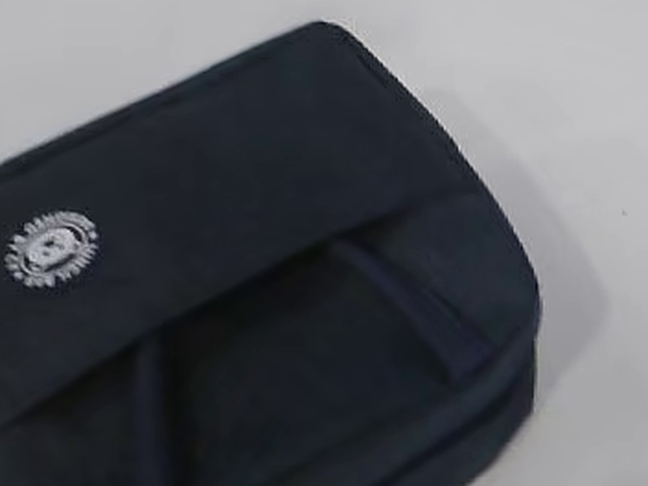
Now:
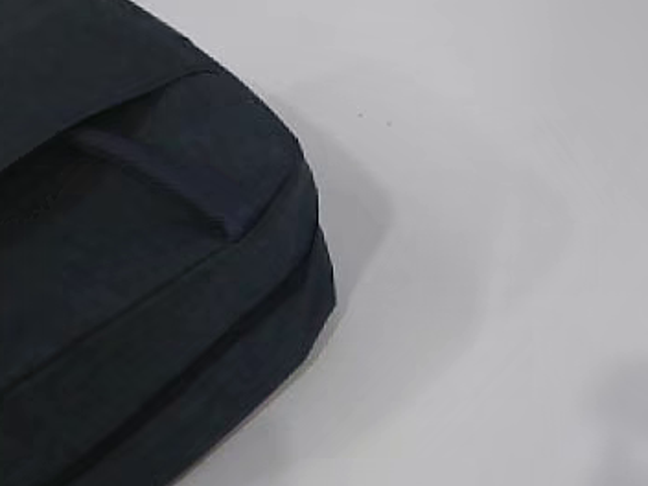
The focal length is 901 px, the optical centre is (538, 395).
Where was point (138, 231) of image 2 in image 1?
[368, 354]
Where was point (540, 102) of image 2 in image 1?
out of view
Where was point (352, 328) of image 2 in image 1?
[544, 440]
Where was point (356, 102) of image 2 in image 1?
[599, 183]
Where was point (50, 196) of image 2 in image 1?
[295, 297]
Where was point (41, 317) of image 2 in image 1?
[262, 435]
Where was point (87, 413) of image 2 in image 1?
out of view
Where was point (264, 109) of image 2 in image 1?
[511, 240]
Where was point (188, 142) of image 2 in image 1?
[432, 268]
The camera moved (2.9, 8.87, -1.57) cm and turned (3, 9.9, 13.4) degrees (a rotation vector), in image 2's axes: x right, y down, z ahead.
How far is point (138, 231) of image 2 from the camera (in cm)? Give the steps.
In image 1: (368, 354)
Lens distortion: small
Corrected for the turn = (368, 354) rotated by (-3, -9.9, -13.4) degrees = (201, 461)
Shift in y = 461 - 231 = 230 px
Pixels from centre = 461 - 395 = 66 px
Depth = (focal length * move down - pixels from centre * move ahead) / shift = (901 * 8.87 - 66 * (-1.57)) / 230 = (7991.87 - (-103.62)) / 230 = 8095.49 / 230 = 35.2 cm
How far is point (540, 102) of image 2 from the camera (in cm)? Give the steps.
In image 1: out of view, so can't triangulate
Estimated depth: about 57.0 cm
